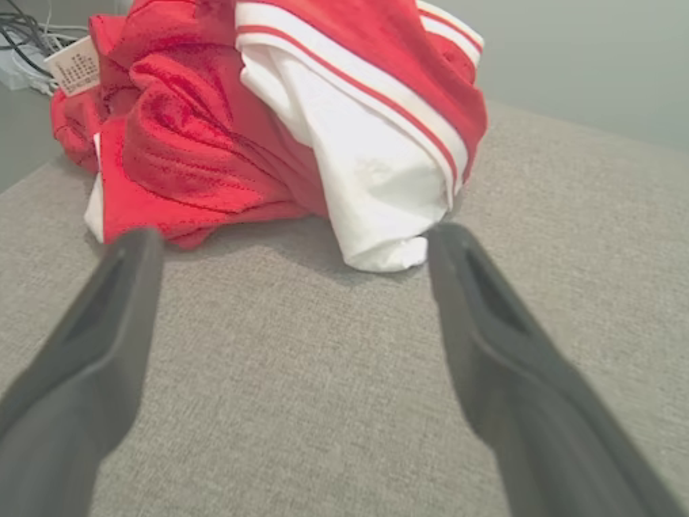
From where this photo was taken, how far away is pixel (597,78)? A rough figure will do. Approx. 75 centimeters.
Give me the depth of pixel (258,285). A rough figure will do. Approx. 28 centimeters.
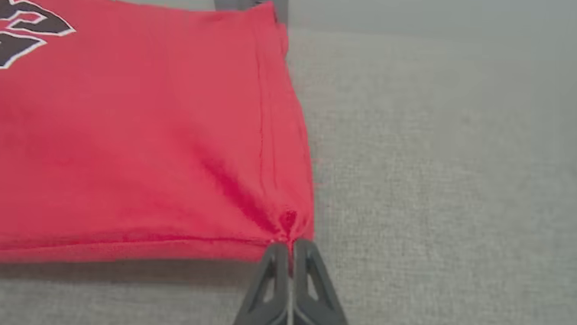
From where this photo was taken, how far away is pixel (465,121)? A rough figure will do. Approx. 23 centimeters.
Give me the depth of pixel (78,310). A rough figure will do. Approx. 14 centimeters.
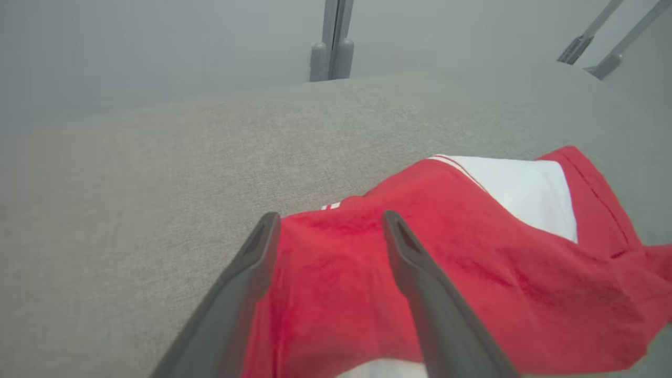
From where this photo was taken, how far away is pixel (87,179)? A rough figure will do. Approx. 21 centimeters.
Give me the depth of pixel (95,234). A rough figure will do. Approx. 18 centimeters.
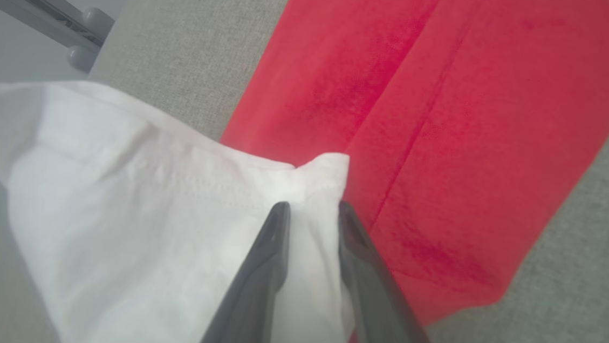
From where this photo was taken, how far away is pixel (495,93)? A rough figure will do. Approx. 10 centimeters.
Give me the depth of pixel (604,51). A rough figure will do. Approx. 9 centimeters.
